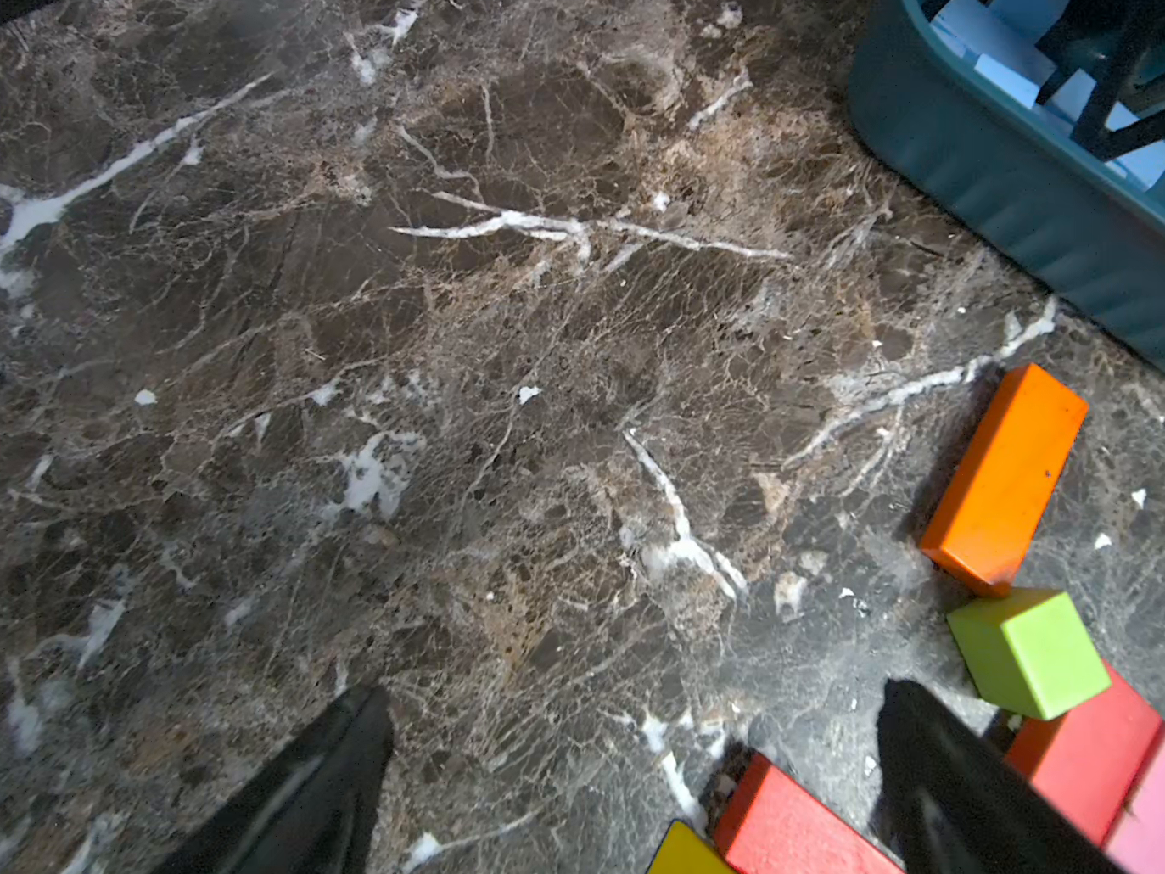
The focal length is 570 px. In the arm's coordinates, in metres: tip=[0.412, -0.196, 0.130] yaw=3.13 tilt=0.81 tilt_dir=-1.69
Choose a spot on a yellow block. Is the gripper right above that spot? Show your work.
Yellow block: at (692, 862)
Spot straight below the gripper: (591, 647)
Offset right in the image ≈ 0.033 m
Offset up in the image ≈ -0.058 m
Image right, in the arm's axes = (cos(yaw), sin(yaw)) = (cos(3.13), sin(3.13)) = (-1.000, 0.012)
Image up, in the arm's axes = (-sin(yaw), cos(yaw)) = (-0.012, -1.000)
Move = offset right × image right + offset up × image up = 0.033 × (-1.000, 0.012) + (-0.058) × (-0.012, -1.000) = (-0.032, 0.058) m
Target = tip + move = (0.412, -0.196) + (-0.032, 0.058) = (0.380, -0.138) m
Distance to move = √((-0.032)² + 0.058²) = 0.066 m
Lined up (within 0.02 m)? 0.066 ≥ 0.02, so no
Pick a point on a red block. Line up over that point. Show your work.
Red block: at (788, 845)
Spot straight below the gripper: (591, 647)
Offset right in the image ≈ 0.062 m
Offset up in the image ≈ -0.052 m
Image right, in the arm's axes = (cos(yaw), sin(yaw)) = (cos(3.13), sin(3.13)) = (-1.000, 0.012)
Image up, in the arm's axes = (-sin(yaw), cos(yaw)) = (-0.012, -1.000)
Move = offset right × image right + offset up × image up = 0.062 × (-1.000, 0.012) + (-0.052) × (-0.012, -1.000) = (-0.061, 0.053) m
Target = tip + move = (0.412, -0.196) + (-0.061, 0.053) = (0.351, -0.143) m
Distance to move = √((-0.061)² + 0.053²) = 0.081 m
Lined up already (within 0.02 m)? 0.081 ≥ 0.02, so no
